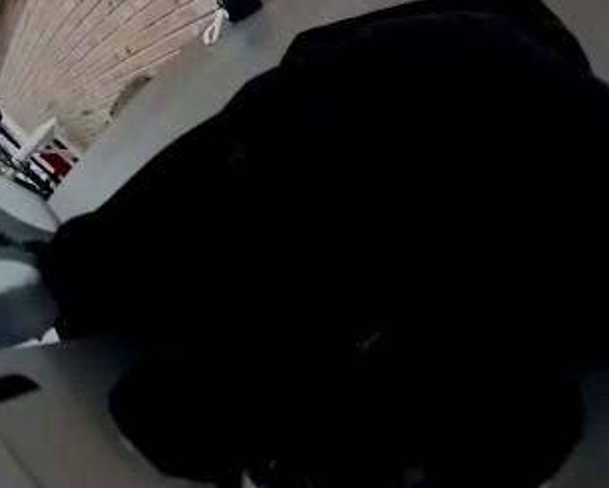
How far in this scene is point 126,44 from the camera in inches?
36.66

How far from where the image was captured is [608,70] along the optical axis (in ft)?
0.331

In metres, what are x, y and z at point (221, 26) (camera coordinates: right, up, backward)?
(-0.192, 0.444, -0.520)

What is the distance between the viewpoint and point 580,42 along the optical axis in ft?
0.379

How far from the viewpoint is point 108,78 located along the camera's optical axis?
3.921 feet

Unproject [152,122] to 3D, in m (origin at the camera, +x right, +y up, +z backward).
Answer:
(-0.215, 0.154, -0.372)

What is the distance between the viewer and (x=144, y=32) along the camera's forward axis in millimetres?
844

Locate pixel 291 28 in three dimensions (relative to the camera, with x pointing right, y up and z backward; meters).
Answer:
(-0.024, 0.278, -0.328)

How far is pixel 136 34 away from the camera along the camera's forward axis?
866 mm

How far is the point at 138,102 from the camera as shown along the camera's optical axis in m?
0.480

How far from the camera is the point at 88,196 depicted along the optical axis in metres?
0.344

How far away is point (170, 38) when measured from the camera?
0.832 metres
